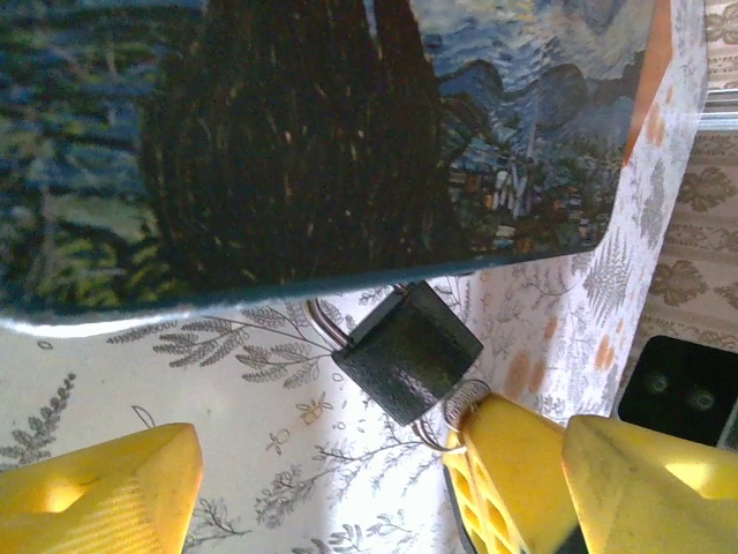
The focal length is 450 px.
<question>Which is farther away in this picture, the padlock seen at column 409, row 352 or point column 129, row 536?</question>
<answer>The padlock seen at column 409, row 352</answer>
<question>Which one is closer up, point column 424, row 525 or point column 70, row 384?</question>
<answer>Point column 70, row 384</answer>
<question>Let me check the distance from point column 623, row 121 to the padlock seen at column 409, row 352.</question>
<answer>About 10 cm</answer>
